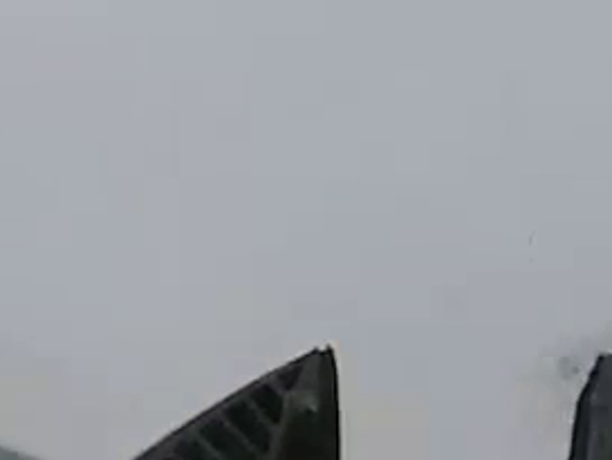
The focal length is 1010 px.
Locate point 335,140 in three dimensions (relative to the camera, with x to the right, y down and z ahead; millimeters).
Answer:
(13, -41, 457)

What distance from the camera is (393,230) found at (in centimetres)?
45.6

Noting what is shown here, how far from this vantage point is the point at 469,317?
0.45m

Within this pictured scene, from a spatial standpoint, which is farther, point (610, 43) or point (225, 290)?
point (225, 290)

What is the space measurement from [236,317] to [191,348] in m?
0.04

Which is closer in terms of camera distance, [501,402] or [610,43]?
[610,43]

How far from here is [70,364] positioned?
60.8 centimetres

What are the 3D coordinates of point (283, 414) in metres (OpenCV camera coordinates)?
(-0.002, 0.021, 0.116)

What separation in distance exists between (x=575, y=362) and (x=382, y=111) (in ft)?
0.45

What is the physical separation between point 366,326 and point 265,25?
0.485 ft

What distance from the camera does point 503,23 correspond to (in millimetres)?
394

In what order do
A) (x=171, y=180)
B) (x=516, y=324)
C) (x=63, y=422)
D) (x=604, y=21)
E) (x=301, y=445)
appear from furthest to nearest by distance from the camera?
(x=63, y=422) > (x=171, y=180) > (x=516, y=324) > (x=604, y=21) > (x=301, y=445)

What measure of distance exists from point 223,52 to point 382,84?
8.5cm

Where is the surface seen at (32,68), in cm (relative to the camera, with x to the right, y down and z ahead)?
(-14.2, -8.5, 54.7)

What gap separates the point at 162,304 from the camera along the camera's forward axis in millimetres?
552

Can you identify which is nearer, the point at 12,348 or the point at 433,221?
the point at 433,221

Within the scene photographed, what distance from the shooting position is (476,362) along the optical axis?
1.492 ft

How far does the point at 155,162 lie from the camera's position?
0.52m

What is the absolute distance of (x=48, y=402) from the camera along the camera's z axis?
63.2 centimetres

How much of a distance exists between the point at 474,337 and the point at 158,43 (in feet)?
0.68

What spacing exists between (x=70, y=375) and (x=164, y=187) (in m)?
0.15

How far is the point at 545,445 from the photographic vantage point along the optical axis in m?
0.45

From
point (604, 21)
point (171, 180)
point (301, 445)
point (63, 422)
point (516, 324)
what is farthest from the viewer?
point (63, 422)
